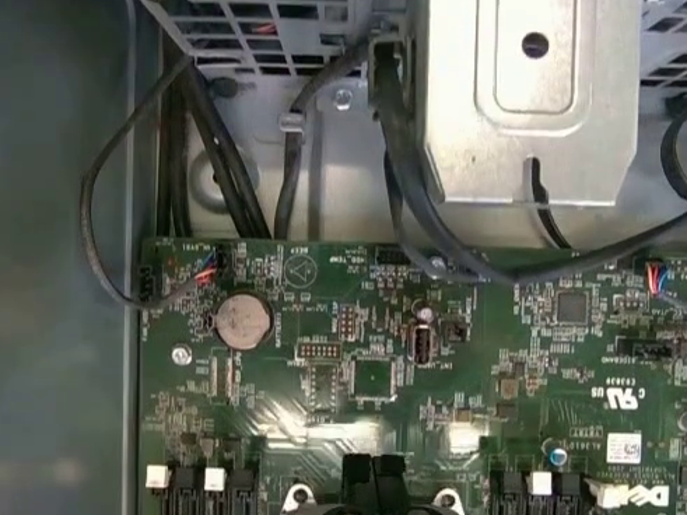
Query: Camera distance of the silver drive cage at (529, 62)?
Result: 12cm
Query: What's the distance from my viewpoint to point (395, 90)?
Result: 14cm
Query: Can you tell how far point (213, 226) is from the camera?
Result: 22cm
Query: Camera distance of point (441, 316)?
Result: 21cm
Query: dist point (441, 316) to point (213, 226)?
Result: 10cm
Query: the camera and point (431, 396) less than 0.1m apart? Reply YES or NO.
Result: NO
